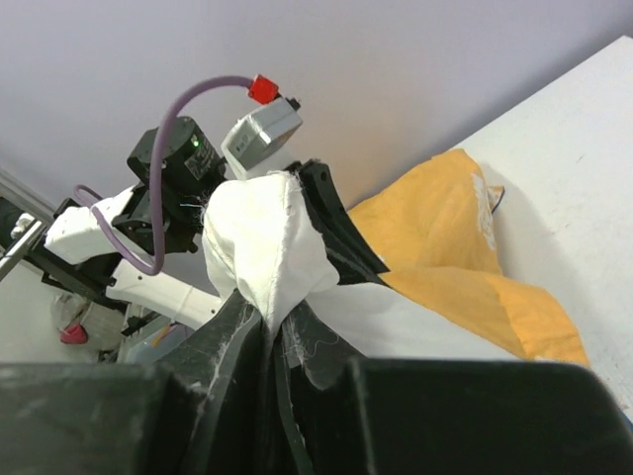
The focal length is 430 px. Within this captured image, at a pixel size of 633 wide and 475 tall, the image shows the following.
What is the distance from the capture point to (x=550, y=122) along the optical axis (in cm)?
73.8

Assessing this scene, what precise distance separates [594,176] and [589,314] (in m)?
0.215

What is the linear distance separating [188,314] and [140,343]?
56.6 centimetres

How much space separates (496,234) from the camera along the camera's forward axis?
26.26 inches

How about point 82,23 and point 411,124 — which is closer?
point 82,23

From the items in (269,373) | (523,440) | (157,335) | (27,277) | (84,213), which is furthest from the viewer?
(27,277)

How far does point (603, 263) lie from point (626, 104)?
0.281 m

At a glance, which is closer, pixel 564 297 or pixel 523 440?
pixel 523 440

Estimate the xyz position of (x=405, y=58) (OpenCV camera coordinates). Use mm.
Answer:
(148, -303, 743)

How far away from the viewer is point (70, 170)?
0.769m

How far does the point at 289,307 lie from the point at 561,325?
38.8cm

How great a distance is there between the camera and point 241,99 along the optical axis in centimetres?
73.4

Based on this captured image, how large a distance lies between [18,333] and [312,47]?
2.654 metres

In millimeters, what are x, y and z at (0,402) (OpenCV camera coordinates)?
(-23, 12, 29)

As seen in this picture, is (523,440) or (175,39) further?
(175,39)

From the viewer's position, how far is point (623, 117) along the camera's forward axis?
664 mm

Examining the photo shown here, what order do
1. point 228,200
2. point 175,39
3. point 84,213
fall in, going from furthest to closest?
point 175,39
point 84,213
point 228,200

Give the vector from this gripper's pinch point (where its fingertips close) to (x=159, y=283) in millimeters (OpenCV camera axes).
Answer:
(-213, 50, 464)

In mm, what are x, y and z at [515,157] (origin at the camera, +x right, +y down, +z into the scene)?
(325, -131, 736)

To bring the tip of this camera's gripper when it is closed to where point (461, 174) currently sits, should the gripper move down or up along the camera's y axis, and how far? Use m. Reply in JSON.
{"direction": "up", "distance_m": 0.121}

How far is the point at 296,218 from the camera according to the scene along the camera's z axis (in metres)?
0.125

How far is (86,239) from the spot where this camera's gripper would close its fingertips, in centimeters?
43.4

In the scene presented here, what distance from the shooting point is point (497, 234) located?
2.182 ft

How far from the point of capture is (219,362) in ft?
0.248

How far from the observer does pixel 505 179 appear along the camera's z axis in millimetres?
720

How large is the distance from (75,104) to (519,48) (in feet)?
2.517

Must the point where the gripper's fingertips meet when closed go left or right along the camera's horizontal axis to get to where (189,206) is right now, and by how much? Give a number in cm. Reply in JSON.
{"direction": "left", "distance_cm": 9.6}
